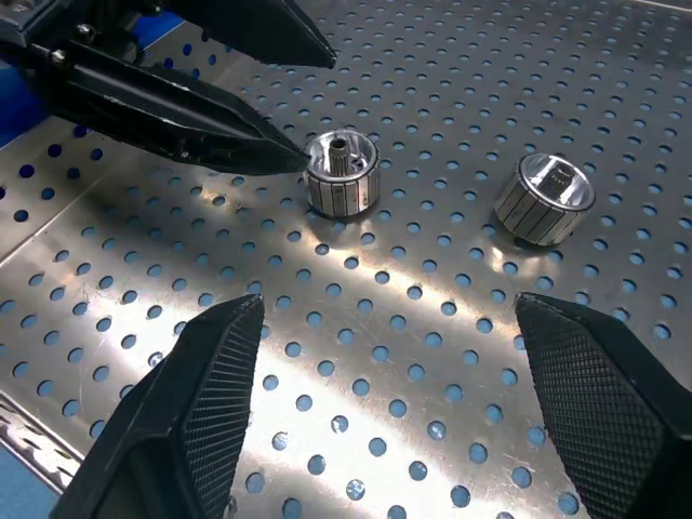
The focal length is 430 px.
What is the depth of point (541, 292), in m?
0.181
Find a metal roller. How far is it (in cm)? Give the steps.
Location: (546, 197)
Endpoints: (524, 239), (567, 161)
Apparent size = √((567 − 524)² + (239 − 161)²) = 89 px
Real size ≈ 3.7 cm
Distance = focal length × real size ÷ apparent size = 430 × 3.7 ÷ 89 = 17.9 cm
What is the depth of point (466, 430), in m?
0.151
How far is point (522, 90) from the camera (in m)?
0.256
